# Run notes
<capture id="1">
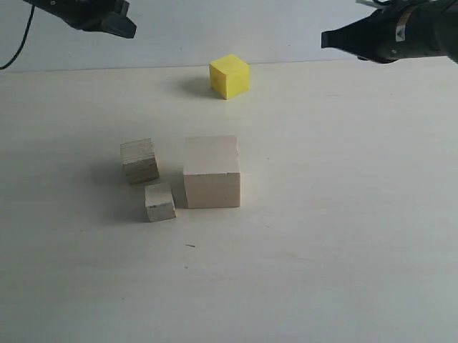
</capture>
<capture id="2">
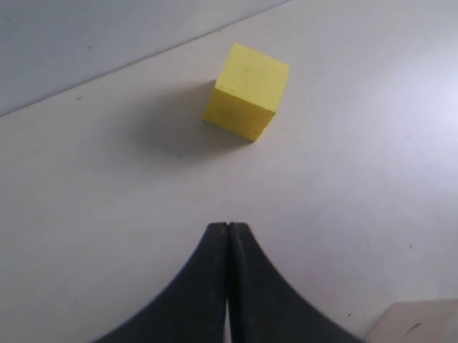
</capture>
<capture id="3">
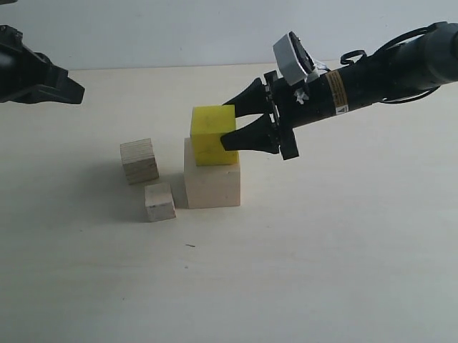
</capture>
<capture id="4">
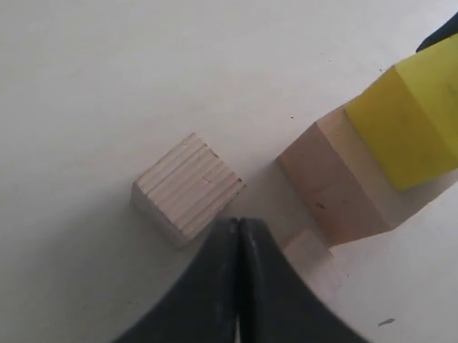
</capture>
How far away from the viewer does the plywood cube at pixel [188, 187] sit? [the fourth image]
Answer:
10.6 inches
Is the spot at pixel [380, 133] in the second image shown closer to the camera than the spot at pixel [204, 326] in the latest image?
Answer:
No
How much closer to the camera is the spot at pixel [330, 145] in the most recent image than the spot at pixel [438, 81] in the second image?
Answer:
8.0 inches
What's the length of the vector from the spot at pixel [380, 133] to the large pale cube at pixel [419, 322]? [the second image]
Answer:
8.3 inches
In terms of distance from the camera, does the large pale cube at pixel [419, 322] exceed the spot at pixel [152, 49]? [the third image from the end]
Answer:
No
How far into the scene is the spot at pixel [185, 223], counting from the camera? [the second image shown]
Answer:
12.2 inches
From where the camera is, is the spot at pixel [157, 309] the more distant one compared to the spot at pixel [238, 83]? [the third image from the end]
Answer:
No
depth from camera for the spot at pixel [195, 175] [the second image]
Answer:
13.0 inches
